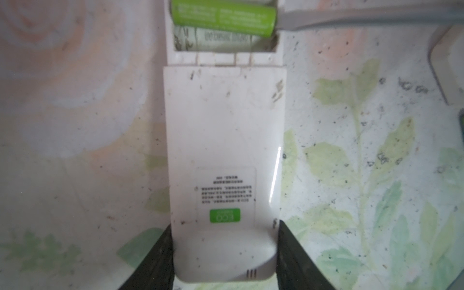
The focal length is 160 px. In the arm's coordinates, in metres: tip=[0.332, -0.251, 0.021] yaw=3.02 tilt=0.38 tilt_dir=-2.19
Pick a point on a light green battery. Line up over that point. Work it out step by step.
Light green battery: pixel (224, 15)
Going straight down, the gripper lands at: (224, 233)
Offset right in the image ≈ -0.001 m
Offset up in the image ≈ 0.103 m
Image right, in the arm's axes = (cos(yaw), sin(yaw)) = (cos(3.02), sin(3.02)) = (-0.993, 0.121)
Image up, in the arm's axes = (-sin(yaw), cos(yaw)) = (-0.121, -0.993)
Move = offset right × image right + offset up × image up = -0.001 × (-0.993, 0.121) + 0.103 × (-0.121, -0.993) = (-0.011, -0.102) m
Goal = tip + move = (0.332, -0.251) + (-0.011, -0.102) = (0.321, -0.353) m
Distance to move = √((-0.011)² + (-0.102)²) = 0.103 m
Lined up to begin with (within 0.02 m)? 0.103 ≥ 0.02, so no
